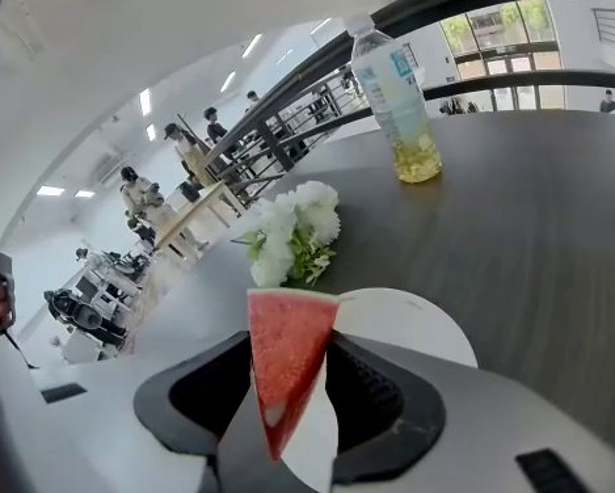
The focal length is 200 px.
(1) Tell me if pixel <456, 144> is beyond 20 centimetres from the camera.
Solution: yes
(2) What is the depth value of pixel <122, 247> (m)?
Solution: 4.618 metres
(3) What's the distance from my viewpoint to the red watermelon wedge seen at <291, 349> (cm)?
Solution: 8.8 centimetres
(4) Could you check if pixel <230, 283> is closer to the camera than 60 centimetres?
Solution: yes
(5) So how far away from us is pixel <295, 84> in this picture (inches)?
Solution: 22.3 inches
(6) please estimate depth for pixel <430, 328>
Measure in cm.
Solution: 12.1 centimetres
